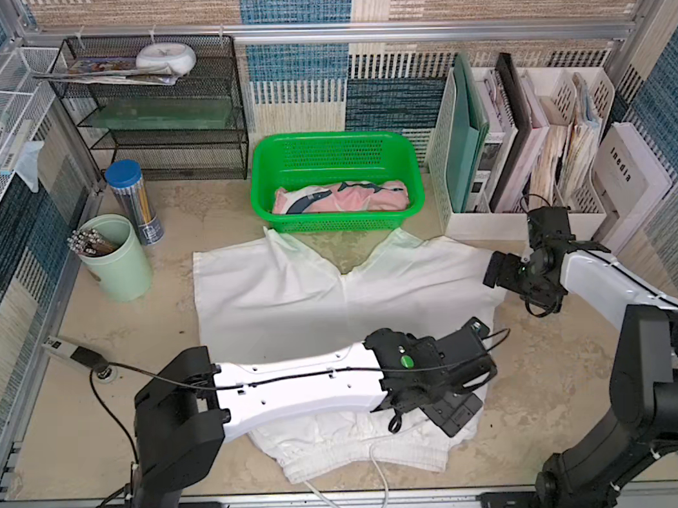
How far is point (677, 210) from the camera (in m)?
0.891
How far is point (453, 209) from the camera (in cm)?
103.5
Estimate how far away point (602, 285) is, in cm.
59.7
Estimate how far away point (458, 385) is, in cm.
59.1
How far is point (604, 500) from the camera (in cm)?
64.3
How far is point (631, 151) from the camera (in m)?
0.952
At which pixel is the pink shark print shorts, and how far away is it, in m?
(351, 195), 1.068 m
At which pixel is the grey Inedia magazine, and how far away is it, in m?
(629, 181), 0.958 m
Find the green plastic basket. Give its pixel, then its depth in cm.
(348, 180), 110.3 cm
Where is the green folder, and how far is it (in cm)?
(467, 139), 88.4 cm
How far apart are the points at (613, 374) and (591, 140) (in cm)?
59.8
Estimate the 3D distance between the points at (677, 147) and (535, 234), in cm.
34.6
